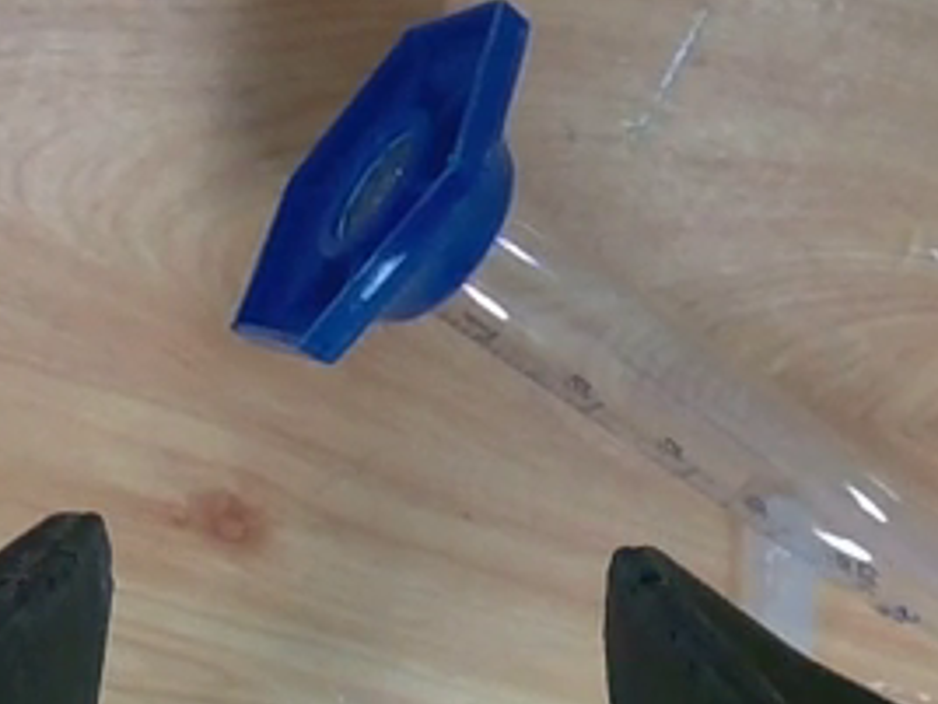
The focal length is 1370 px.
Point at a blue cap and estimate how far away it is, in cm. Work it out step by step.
Pixel: (393, 208)
Opposite edges: (284, 345), (527, 41)
Apparent size = √((527 − 284)² + (345 − 41)²) = 389 px
Physical size ≈ 4.9 cm
Distance = focal length × physical size ÷ apparent size = 1370 × 4.9 ÷ 389 = 17.3 cm
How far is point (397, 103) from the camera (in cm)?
18.3
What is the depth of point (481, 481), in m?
0.236
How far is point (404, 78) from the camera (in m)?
0.184
